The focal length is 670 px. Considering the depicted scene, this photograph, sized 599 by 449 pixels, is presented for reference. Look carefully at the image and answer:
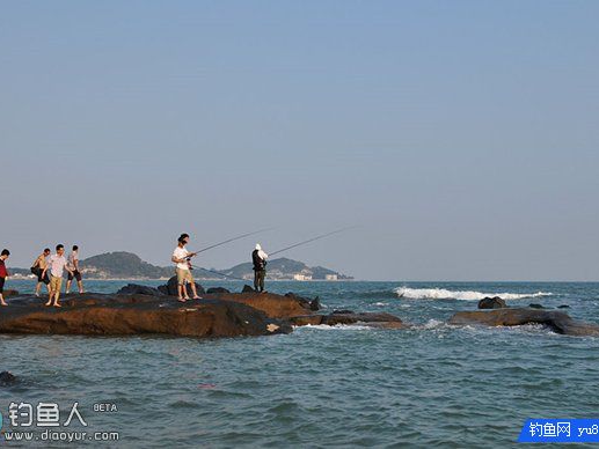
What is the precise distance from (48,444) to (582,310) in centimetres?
4112

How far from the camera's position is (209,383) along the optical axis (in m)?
13.3

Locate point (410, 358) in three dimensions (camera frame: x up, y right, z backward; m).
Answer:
(-3.44, 2.86, -17.31)

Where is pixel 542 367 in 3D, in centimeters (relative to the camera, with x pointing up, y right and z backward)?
(-336, 571, -1579)

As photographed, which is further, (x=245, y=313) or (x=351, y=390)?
(x=245, y=313)

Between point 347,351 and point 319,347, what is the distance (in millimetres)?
976

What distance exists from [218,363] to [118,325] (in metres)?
7.02

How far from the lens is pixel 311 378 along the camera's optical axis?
46.3 feet

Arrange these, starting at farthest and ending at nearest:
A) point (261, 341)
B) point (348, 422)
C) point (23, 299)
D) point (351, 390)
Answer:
point (23, 299) > point (261, 341) > point (351, 390) > point (348, 422)

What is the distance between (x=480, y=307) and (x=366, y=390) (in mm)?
29795

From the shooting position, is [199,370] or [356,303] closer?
[199,370]

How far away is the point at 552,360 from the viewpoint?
16962 mm

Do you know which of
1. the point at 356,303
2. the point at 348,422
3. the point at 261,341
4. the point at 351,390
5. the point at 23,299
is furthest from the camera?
the point at 356,303

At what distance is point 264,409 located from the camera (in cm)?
1111

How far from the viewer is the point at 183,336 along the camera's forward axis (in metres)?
21.1

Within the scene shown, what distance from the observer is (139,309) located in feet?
71.6

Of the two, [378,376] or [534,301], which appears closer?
[378,376]

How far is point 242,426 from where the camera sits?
9989mm

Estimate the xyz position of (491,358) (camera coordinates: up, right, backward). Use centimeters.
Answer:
(-344, 495, -1731)

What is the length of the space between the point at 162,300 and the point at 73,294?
19.8ft

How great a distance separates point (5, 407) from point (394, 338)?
1358cm

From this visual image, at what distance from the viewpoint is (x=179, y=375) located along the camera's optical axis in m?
14.1

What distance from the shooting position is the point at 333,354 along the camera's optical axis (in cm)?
1776
